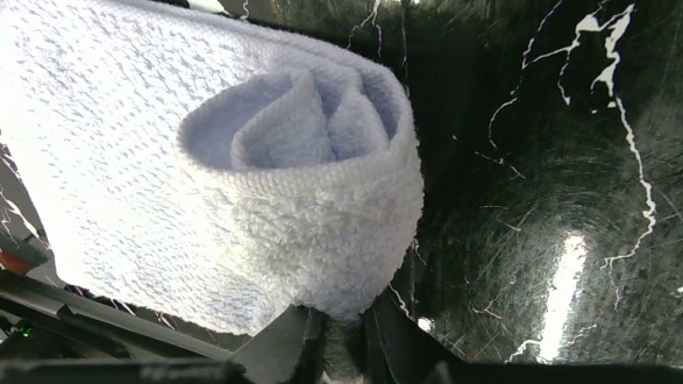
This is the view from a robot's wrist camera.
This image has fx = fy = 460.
Query: what sideways move puts the gripper in line with the towel located at 220,168?
Result: left: 2.6 centimetres
